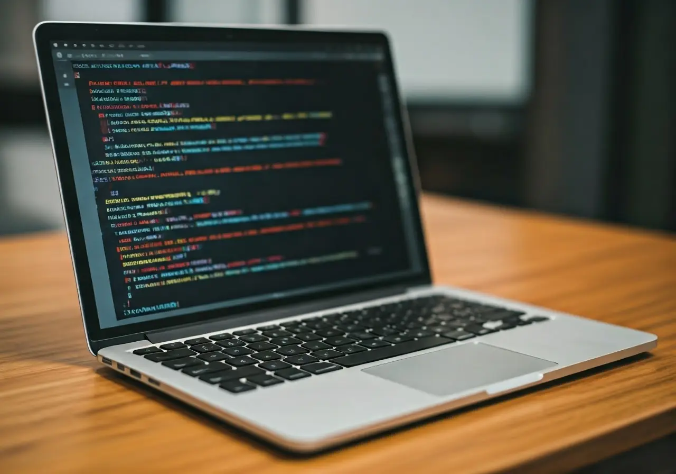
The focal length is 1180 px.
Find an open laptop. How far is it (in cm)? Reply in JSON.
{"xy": [275, 236], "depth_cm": 89.5}
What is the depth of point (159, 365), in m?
0.740
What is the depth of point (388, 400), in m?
0.687
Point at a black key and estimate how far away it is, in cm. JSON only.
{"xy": [391, 351], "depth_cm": 77.0}
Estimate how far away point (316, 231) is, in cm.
91.9
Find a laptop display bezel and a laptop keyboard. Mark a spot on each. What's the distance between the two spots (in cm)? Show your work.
Laptop display bezel: pixel (190, 35), depth ≈ 87.3 cm
Laptop keyboard: pixel (330, 343), depth ≈ 78.4 cm
Offset across the image ≈ 24.3 cm
Depth offset = 87.3 − 78.4 = 8.9 cm
Total distance = √(offset across the image² + depth offset²) = √(24.3² + 8.9²) = 25.9 cm
